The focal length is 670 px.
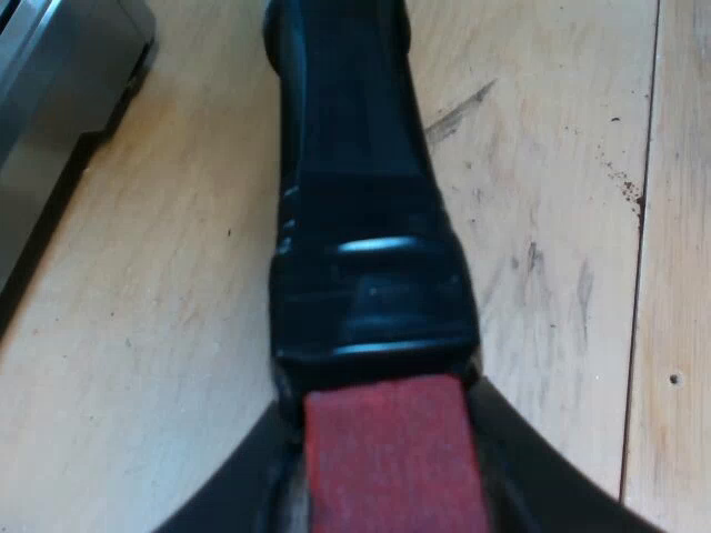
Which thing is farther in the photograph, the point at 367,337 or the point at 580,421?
the point at 580,421

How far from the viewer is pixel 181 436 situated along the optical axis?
0.26m

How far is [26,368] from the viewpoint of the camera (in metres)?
0.27

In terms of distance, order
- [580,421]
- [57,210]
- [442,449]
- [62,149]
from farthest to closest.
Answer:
1. [57,210]
2. [62,149]
3. [580,421]
4. [442,449]

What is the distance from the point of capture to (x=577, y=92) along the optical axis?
0.33 m

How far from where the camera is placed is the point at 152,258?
292 mm

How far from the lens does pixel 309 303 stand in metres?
0.08

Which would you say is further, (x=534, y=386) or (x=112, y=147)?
(x=112, y=147)

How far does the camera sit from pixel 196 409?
0.26 meters

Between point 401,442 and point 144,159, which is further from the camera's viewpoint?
point 144,159

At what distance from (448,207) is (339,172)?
206 mm

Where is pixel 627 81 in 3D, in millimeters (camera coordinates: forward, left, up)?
(331, -128, 98)

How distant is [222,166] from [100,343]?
0.10m

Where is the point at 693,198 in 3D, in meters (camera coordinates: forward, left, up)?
(0.299, -0.145, 0.038)

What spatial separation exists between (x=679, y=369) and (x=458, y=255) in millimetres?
208

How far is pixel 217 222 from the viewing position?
30.0cm

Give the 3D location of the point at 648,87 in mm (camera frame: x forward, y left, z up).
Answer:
(329, -137, 95)

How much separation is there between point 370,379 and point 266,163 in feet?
0.81

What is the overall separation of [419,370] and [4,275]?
9.04 inches

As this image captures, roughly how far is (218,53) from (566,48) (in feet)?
0.58

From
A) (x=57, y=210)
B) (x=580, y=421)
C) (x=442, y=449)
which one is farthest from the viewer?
(x=57, y=210)

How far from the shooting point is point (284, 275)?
0.09 m

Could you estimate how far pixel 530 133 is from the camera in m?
0.32
